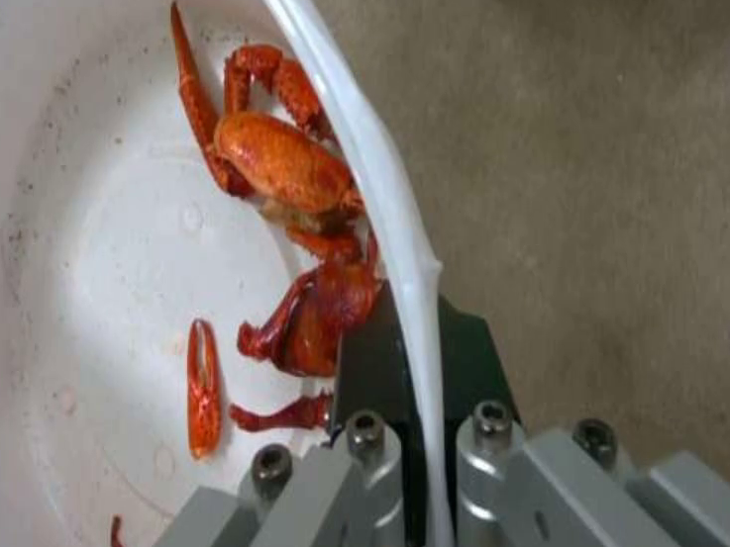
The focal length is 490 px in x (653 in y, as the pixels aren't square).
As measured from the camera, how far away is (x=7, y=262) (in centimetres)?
20.5

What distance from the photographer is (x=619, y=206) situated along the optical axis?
2.140 ft

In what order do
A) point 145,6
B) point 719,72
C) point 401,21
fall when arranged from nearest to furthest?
point 145,6 < point 719,72 < point 401,21

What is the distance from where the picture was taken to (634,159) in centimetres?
64.2

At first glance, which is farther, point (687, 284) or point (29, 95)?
point (687, 284)

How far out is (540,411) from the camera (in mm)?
719

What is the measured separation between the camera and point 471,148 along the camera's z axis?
737 mm

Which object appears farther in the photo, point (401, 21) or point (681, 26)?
point (401, 21)

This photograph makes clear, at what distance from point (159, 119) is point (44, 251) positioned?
0.230 ft

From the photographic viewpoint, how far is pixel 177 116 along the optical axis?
0.20 meters

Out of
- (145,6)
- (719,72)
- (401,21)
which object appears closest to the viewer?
(145,6)

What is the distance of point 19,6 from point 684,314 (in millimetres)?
718

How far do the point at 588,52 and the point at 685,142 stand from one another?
152mm

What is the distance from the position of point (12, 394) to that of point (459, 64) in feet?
2.19

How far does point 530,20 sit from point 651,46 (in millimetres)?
159

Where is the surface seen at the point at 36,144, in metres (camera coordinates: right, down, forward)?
(-0.133, -0.039, 0.194)

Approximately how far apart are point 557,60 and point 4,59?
66.4 centimetres

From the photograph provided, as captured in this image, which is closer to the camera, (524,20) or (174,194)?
(174,194)

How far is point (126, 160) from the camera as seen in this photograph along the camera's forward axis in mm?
204

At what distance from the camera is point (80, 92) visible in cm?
19.0

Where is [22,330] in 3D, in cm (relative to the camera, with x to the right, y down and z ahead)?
(-15.1, 1.9, 21.2)

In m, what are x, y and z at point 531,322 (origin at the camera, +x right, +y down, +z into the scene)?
(0.246, 0.055, 0.714)

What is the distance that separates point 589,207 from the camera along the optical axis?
2.194 ft
